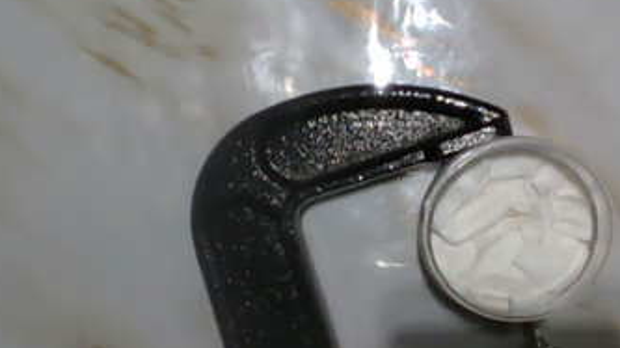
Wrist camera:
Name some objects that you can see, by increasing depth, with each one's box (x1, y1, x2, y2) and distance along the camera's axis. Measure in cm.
white pill: [488, 156, 547, 181], 29.6 cm
white pill: [531, 164, 564, 197], 29.7 cm
white pill: [434, 162, 490, 221], 29.7 cm
white pill: [553, 244, 590, 290], 29.9 cm
white pill: [551, 197, 594, 242], 29.9 cm
white pill: [512, 288, 555, 315], 30.0 cm
white pill: [506, 179, 542, 218], 30.0 cm
white pill: [438, 190, 510, 244], 30.0 cm
white pill: [512, 238, 588, 288], 30.1 cm
white pill: [432, 234, 477, 279], 30.1 cm
white pill: [473, 216, 527, 257], 30.1 cm
white pill: [519, 212, 555, 246], 30.1 cm
white pill: [467, 266, 529, 298], 30.1 cm
white pill: [471, 231, 525, 279], 30.2 cm
white pill: [465, 288, 512, 313], 30.2 cm

